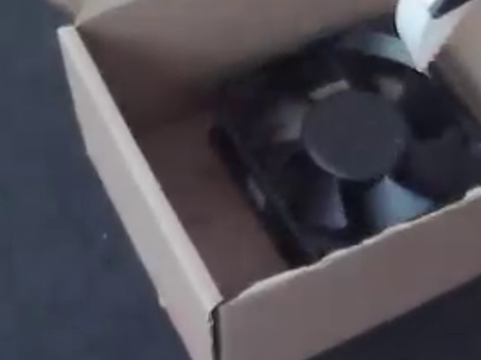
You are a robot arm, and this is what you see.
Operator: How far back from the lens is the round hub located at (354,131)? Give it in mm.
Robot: 384 millimetres
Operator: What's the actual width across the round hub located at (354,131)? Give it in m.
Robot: 0.041 metres
